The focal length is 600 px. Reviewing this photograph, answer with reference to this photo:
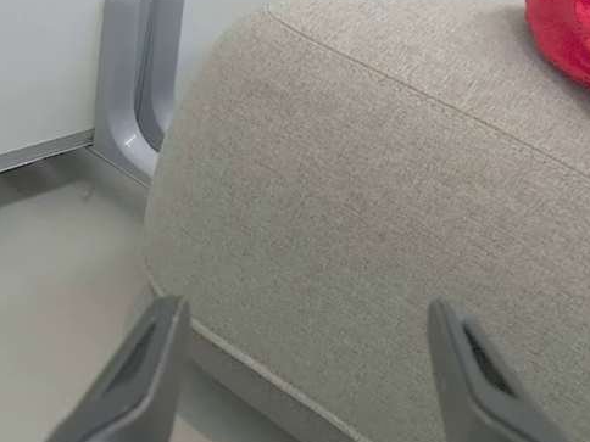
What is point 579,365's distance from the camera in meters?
0.293

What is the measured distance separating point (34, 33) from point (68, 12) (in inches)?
1.60

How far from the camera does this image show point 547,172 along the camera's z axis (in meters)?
0.301

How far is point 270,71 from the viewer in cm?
35.4

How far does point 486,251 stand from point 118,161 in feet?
1.557

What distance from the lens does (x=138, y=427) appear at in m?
0.077

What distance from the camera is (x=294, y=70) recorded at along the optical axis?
348 millimetres

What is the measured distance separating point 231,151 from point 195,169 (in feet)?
0.112

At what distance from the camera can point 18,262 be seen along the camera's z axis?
1.883ft

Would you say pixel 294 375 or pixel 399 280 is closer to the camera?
pixel 399 280

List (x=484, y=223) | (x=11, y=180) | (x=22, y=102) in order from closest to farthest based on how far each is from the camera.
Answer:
(x=484, y=223) < (x=22, y=102) < (x=11, y=180)

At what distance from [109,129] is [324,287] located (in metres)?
0.406

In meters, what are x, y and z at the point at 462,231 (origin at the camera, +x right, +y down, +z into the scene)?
(0.087, 0.006, 0.307)

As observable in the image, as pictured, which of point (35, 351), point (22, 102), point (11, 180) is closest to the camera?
point (35, 351)

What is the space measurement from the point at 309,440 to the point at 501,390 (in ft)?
1.210

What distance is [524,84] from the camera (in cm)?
33.1

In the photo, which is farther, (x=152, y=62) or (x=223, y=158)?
(x=152, y=62)

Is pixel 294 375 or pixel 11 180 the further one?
pixel 11 180

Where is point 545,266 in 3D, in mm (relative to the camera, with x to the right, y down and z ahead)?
(125, 22, 294)

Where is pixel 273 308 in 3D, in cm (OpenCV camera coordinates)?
(-1.3, 5.6, 37.7)

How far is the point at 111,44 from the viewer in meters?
0.618

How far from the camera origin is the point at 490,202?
0.304m
